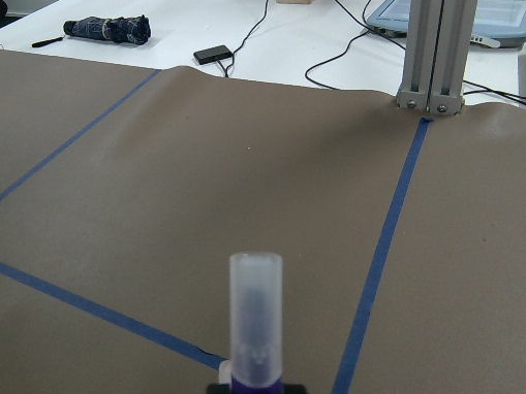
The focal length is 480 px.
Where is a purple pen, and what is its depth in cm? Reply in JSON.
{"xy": [254, 270], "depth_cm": 15.1}
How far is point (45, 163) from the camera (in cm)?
58.1
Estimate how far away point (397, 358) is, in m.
0.33
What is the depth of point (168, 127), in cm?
61.0
